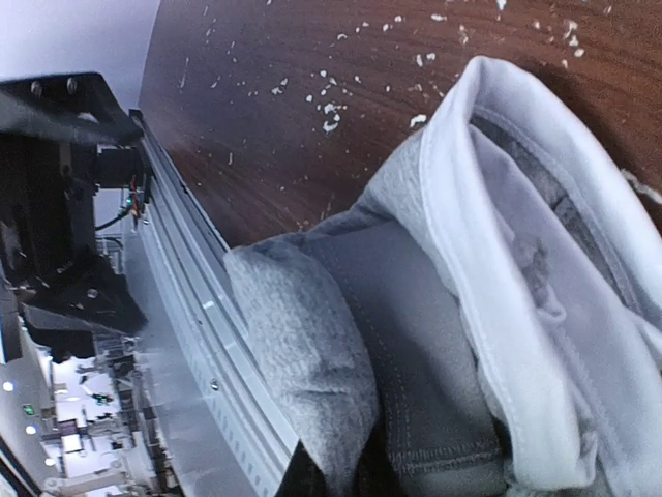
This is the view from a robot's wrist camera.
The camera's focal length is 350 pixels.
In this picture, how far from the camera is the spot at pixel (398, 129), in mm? 110 mm
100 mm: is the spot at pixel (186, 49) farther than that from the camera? yes
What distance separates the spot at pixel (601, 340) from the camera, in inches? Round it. 2 in
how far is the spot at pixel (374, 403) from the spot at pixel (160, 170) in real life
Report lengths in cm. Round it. 40 cm
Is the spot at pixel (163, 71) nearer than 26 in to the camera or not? yes
